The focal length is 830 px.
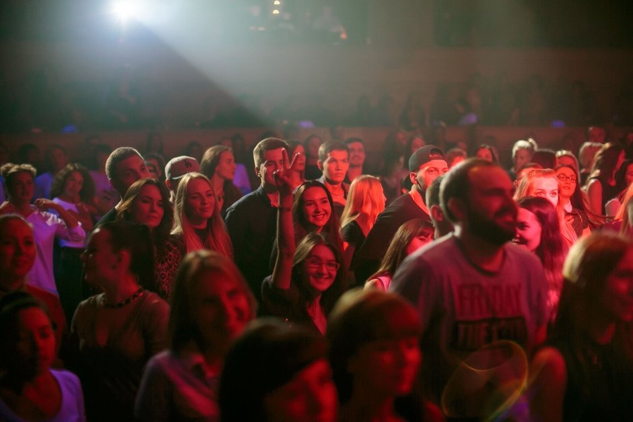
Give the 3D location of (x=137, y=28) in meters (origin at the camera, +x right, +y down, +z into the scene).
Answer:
(-3.25, -3.32, 15.01)

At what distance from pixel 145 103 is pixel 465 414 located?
1159cm

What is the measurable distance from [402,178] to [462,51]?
278 inches

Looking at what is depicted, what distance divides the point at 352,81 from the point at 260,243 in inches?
435

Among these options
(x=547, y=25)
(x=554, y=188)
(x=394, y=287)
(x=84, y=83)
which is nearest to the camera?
(x=394, y=287)

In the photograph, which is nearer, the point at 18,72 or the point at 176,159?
the point at 176,159

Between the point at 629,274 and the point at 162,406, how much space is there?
5.71 ft

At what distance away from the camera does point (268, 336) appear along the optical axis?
2.08 meters

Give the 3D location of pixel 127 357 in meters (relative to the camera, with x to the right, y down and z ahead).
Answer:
(-0.79, 0.61, 3.43)

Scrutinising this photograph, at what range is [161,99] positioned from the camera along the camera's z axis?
15.1 metres

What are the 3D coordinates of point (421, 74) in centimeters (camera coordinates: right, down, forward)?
(210, -272, 1641)

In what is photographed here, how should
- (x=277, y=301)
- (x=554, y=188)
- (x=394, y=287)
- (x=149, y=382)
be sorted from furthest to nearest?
(x=554, y=188) → (x=277, y=301) → (x=394, y=287) → (x=149, y=382)

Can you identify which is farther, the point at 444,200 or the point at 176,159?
the point at 176,159

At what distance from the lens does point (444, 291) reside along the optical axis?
10.3 ft

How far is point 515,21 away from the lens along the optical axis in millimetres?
16922

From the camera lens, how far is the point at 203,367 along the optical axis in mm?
2750

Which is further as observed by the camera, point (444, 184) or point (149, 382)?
point (444, 184)

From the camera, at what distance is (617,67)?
1662cm

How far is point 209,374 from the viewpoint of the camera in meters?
2.76

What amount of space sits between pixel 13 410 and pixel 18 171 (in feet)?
11.6

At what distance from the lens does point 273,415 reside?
2033 millimetres

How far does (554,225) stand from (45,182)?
6.21 m

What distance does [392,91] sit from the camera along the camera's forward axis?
16.3m
